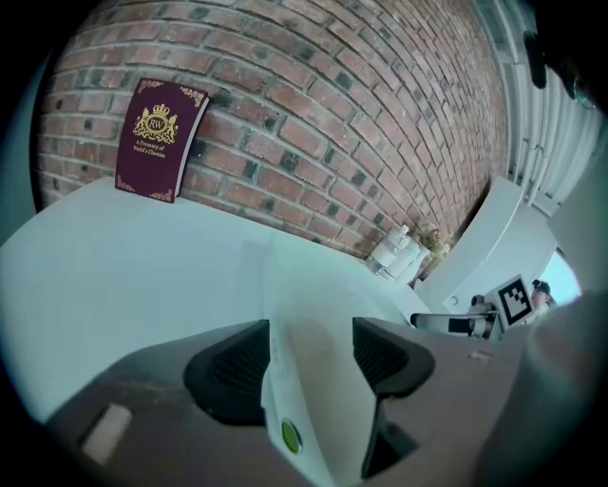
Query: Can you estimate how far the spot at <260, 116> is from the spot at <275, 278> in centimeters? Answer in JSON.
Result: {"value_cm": 31.0}
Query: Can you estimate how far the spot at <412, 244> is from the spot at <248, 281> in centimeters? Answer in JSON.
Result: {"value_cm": 54.3}
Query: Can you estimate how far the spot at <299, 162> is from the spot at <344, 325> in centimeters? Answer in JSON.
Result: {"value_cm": 33.0}
